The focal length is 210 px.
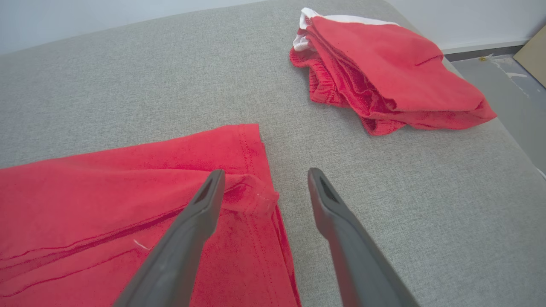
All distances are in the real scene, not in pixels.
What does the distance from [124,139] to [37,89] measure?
0.160 meters

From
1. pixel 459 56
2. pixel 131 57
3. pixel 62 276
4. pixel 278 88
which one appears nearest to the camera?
pixel 62 276

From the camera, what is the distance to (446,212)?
0.175m

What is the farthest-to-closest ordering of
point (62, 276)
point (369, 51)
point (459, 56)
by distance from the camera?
point (459, 56)
point (369, 51)
point (62, 276)

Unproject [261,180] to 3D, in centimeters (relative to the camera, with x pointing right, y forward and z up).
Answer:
(-0.9, 16.7, -0.9)

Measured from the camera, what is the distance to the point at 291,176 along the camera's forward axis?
0.606 ft

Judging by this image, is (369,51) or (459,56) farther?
(459,56)

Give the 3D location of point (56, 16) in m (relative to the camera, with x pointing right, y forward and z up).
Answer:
(-0.441, 0.398, 0.312)

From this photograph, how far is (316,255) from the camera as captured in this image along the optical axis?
0.162 meters

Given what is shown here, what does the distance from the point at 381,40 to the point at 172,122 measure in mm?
232

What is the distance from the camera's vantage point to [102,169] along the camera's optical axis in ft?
0.580

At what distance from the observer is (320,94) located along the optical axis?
0.637ft

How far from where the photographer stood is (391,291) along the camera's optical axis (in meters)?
0.054

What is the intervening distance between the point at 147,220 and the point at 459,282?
0.244 metres

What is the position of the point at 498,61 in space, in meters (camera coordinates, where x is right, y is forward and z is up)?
(0.903, 0.789, 0.432)

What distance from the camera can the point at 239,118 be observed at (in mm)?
209

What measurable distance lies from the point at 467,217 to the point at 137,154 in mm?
292

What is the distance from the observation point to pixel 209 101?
8.58 inches

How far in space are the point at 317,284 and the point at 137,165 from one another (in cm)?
17.7

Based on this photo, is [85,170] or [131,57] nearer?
[85,170]

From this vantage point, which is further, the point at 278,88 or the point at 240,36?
the point at 240,36

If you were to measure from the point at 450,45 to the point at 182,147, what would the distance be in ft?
3.184

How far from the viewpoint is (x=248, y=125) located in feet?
0.615
